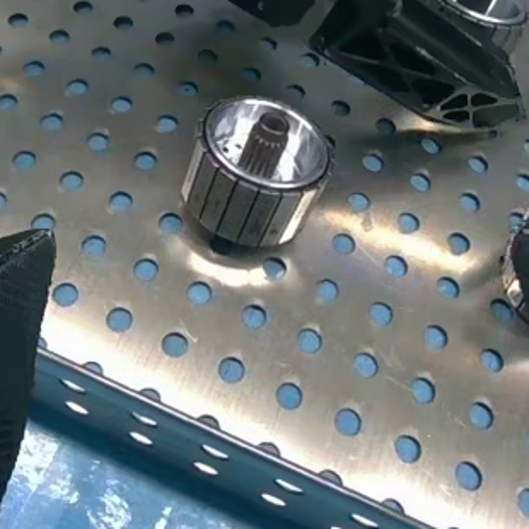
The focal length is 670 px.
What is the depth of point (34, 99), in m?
0.203
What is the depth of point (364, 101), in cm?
21.8
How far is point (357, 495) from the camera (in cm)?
14.1
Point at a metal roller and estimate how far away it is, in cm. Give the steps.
Pixel: (261, 161)
Edges: (239, 244), (276, 101)
Apparent span = √((276 − 239)² + (244 − 101)²) = 148 px
Physical span ≈ 4.0 cm
Depth = focal length × physical span / apparent span = 670 × 4.0 / 148 = 18.1 cm
